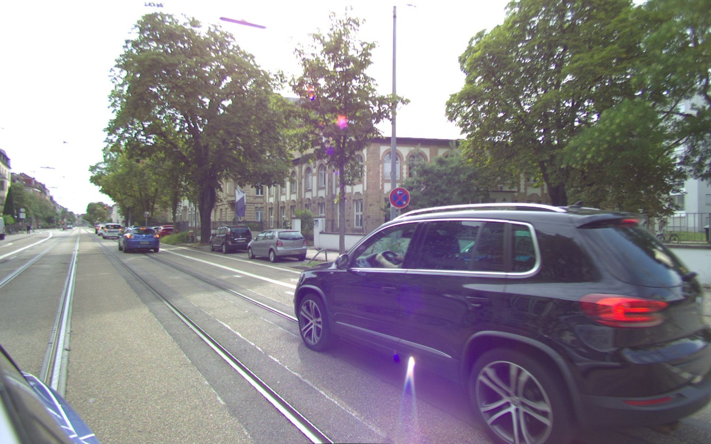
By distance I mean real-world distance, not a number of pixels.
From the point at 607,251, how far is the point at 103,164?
76.8 m

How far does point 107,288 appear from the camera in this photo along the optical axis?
886cm

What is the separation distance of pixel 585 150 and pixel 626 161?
1520 millimetres

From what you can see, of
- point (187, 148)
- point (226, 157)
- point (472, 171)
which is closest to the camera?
point (472, 171)

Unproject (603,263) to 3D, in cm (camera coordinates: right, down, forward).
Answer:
(149, 25, 217)

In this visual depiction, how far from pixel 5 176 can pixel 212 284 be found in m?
99.3

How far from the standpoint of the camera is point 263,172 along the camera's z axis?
23487 mm

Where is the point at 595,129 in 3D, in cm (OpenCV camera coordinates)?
(1026, -371, 1545)

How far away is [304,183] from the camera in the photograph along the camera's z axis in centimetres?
3643

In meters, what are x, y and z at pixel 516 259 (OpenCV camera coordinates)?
(1.19, 0.27, 2.66)

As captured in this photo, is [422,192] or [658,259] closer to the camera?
[658,259]

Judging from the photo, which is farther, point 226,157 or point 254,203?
point 254,203

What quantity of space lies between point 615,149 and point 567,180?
3902 mm

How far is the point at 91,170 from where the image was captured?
62.6 metres

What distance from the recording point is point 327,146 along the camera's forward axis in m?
14.0

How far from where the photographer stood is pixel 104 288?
8.81 meters

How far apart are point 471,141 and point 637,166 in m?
9.26

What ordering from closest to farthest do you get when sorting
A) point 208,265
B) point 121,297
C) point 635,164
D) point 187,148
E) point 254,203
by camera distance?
point 121,297, point 208,265, point 635,164, point 187,148, point 254,203

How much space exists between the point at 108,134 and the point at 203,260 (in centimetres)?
1629

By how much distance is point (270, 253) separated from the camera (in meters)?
16.5

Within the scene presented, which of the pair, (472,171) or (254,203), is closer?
(472,171)

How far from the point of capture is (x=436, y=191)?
21.9 m

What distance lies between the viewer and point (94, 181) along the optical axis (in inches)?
2443
